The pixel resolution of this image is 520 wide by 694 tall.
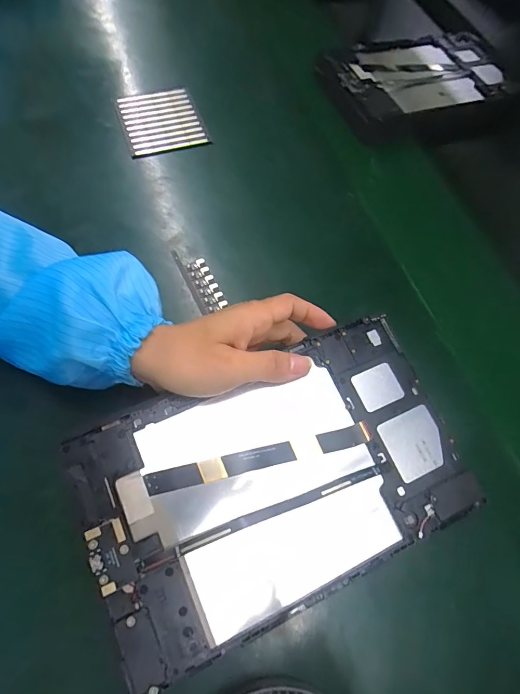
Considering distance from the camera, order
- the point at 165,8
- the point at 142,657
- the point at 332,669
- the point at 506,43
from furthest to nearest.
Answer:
the point at 165,8, the point at 506,43, the point at 332,669, the point at 142,657

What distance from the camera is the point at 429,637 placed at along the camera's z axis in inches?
9.07

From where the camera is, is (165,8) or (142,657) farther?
(165,8)

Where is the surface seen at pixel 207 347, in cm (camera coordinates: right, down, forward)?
(-3.2, 0.1, 23.0)

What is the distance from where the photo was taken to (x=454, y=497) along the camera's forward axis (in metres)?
0.238

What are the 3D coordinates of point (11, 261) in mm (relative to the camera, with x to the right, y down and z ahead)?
(-165, -56, 253)

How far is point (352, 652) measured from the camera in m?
0.226

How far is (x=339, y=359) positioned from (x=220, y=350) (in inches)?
3.51

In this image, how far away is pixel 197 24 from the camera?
2.563 ft

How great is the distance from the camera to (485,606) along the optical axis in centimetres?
23.7

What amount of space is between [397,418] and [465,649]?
0.149 meters

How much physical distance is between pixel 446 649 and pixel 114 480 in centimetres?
23.5

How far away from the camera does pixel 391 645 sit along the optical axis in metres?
0.228

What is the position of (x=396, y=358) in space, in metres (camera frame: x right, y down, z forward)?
(0.100, 0.009, 0.271)

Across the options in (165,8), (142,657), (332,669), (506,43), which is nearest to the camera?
(142,657)

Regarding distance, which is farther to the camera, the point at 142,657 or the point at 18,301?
the point at 18,301

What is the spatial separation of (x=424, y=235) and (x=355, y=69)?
0.250 meters

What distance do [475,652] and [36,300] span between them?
353mm

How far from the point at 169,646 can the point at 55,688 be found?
7.8 cm

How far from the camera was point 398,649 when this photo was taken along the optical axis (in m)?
0.227

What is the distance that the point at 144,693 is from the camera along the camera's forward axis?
192 millimetres

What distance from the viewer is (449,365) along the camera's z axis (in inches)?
14.98
